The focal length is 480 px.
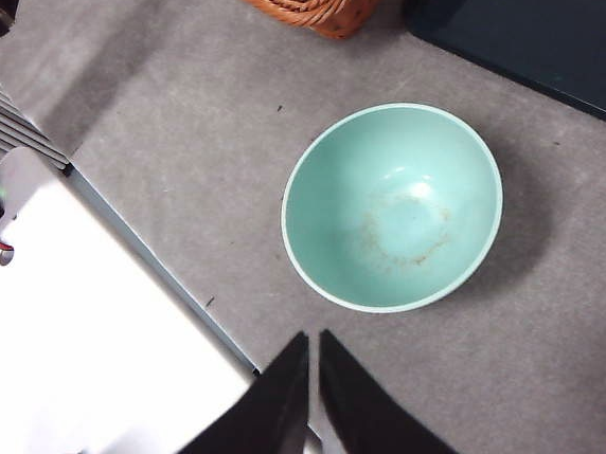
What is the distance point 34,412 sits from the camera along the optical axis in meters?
0.38

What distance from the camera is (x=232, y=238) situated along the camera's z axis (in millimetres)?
356

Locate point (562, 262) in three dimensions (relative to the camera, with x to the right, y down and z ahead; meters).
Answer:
(0.144, 0.020, 0.264)

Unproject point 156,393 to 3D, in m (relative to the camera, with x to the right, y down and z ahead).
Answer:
(-0.103, 0.117, 0.338)

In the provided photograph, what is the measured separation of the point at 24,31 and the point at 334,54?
402 millimetres

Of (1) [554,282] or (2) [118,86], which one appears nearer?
(1) [554,282]

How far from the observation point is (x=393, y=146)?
29.7cm

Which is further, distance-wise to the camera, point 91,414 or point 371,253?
point 91,414

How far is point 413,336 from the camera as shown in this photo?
0.28 m

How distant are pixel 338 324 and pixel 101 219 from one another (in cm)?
23.7

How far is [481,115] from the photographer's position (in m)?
0.31

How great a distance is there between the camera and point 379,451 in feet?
0.23

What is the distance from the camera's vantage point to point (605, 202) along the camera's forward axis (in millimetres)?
265

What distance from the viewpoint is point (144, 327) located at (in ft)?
1.18

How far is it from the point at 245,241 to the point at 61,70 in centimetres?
31.2

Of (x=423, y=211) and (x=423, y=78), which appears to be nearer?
(x=423, y=211)

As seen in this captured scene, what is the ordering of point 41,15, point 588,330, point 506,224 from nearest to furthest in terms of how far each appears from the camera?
1. point 588,330
2. point 506,224
3. point 41,15

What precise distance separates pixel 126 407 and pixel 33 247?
0.602 feet

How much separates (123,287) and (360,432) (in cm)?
34.0

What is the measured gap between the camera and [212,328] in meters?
0.34

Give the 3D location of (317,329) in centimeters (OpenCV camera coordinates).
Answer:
(0.9, 6.7, 30.8)

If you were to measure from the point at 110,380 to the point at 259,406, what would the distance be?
1.034 ft

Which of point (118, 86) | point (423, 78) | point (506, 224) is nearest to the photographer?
point (506, 224)
